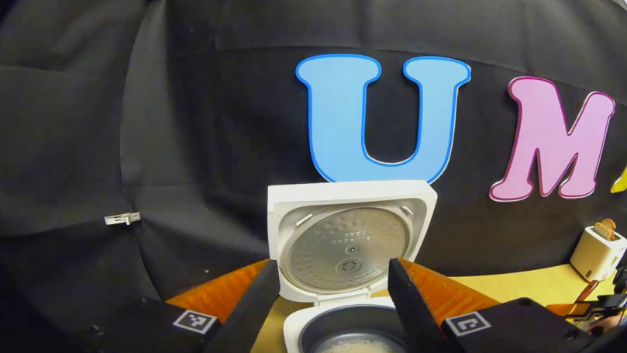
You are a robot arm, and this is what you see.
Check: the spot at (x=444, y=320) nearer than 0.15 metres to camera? yes
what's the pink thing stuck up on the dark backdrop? a letter m
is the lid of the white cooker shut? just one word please open
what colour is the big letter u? the letter u is light blue.
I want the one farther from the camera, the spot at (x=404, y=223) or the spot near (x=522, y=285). the spot near (x=522, y=285)
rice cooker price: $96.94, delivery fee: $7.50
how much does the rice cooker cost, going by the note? $96.94
